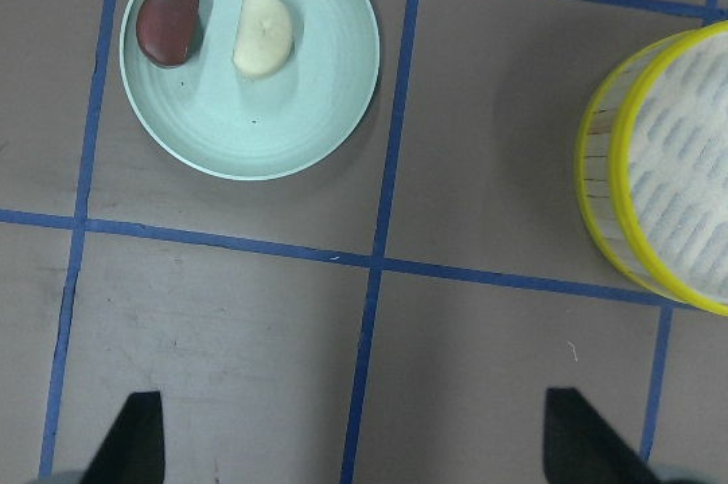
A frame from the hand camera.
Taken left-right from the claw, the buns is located 0.039 m to the left.
